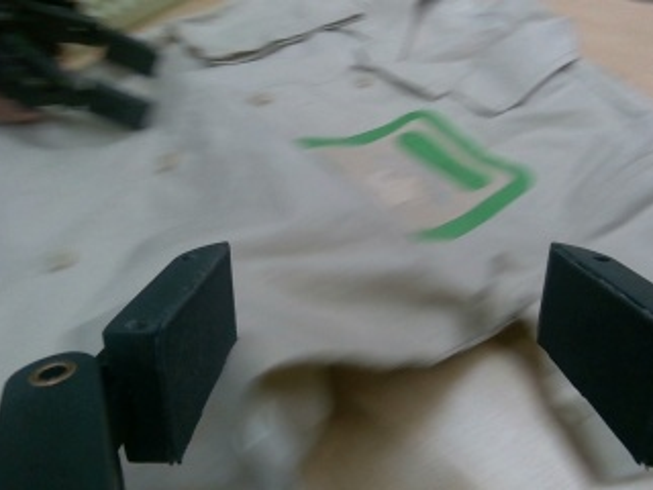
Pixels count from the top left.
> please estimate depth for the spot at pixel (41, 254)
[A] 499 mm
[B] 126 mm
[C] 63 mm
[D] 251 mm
D
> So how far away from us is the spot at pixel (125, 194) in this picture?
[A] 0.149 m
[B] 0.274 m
B
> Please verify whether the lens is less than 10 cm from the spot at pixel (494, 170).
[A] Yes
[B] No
B
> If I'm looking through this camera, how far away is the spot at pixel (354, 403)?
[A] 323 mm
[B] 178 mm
B
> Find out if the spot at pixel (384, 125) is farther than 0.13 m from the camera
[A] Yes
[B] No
A
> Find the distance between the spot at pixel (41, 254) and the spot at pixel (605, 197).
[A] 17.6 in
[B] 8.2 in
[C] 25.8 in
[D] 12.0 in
D
